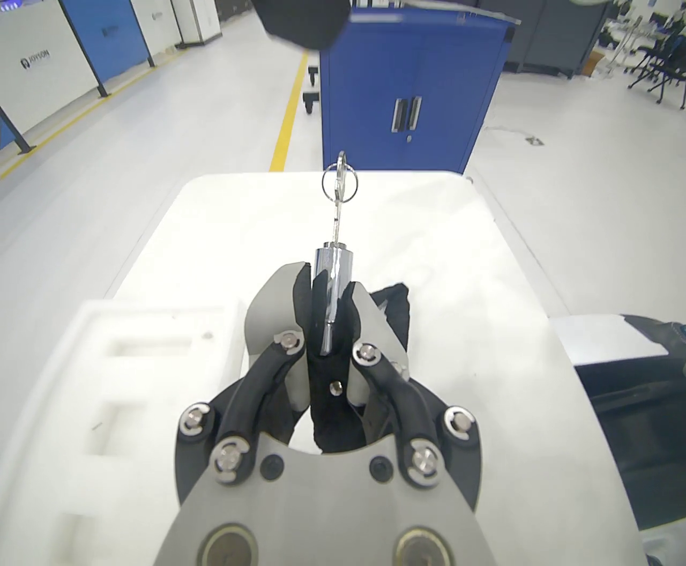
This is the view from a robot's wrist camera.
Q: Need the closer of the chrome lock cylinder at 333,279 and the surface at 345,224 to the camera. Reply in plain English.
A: Of the surface at 345,224 and the chrome lock cylinder at 333,279, the one nearer the lens is the chrome lock cylinder at 333,279.
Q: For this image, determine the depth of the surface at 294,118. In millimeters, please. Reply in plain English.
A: Seen from the camera, the surface at 294,118 lies at a depth of 2239 mm.
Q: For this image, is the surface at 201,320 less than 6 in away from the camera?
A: No
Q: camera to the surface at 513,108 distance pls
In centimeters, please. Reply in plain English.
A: The z-distance from the camera to the surface at 513,108 is 236.5 cm.
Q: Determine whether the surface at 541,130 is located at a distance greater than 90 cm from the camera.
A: Yes
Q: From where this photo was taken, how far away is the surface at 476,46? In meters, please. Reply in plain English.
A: The camera is separated from the surface at 476,46 by 0.762 m.
